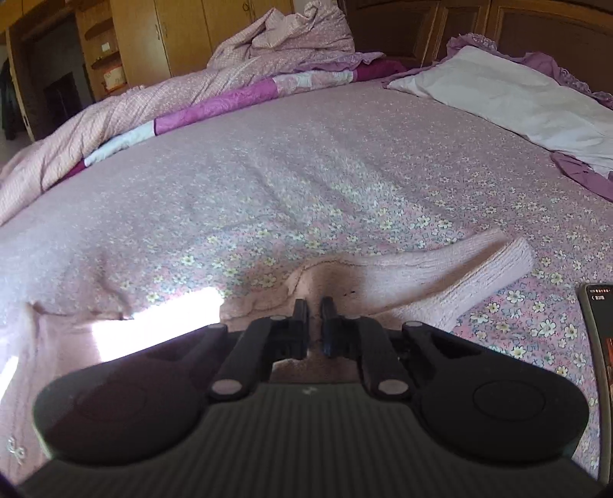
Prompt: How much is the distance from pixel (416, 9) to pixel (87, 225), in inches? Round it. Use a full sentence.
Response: The actual distance between pixel (416, 9) and pixel (87, 225) is close to 52 in.

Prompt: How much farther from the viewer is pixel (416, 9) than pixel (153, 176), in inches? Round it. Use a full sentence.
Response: Pixel (416, 9) is more remote from the camera than pixel (153, 176) by 16 in.

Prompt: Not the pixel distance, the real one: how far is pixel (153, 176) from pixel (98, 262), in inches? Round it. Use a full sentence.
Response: The actual distance between pixel (153, 176) and pixel (98, 262) is close to 9 in.

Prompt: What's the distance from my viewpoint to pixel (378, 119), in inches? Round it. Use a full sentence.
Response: The range from the camera to pixel (378, 119) is 19 in.

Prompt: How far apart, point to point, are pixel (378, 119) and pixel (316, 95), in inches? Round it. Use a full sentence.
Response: The vector from pixel (378, 119) to pixel (316, 95) has a length of 15 in.

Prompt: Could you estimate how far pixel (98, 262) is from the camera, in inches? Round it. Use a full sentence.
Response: The z-distance from the camera to pixel (98, 262) is 10 in.

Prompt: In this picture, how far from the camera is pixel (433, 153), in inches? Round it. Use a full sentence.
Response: In this image, the depth of pixel (433, 153) is roughly 13 in.

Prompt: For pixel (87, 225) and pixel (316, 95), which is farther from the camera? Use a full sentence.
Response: In this photo, of pixel (87, 225) and pixel (316, 95), the more distant one is pixel (316, 95).

